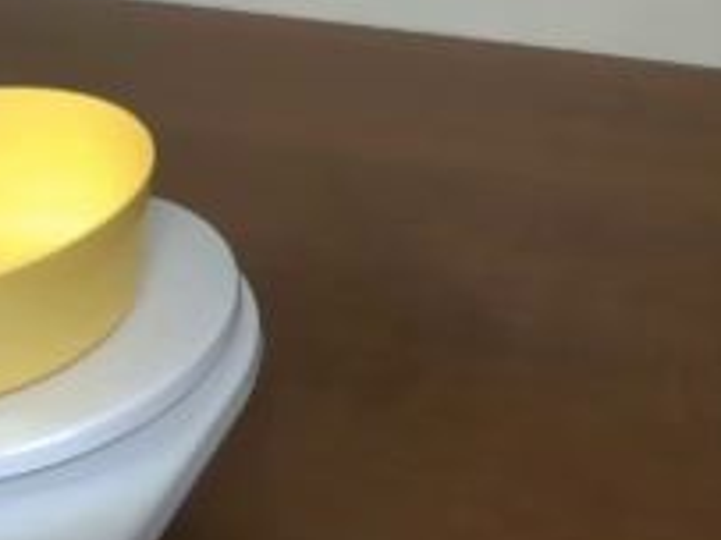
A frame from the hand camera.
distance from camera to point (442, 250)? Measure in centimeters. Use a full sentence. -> The range from the camera to point (442, 250) is 46.1 cm.
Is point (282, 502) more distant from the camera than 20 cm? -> Yes
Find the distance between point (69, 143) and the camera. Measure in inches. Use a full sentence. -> From where the picture was taken, point (69, 143) is about 15.2 in away.
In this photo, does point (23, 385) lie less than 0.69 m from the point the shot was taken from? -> Yes
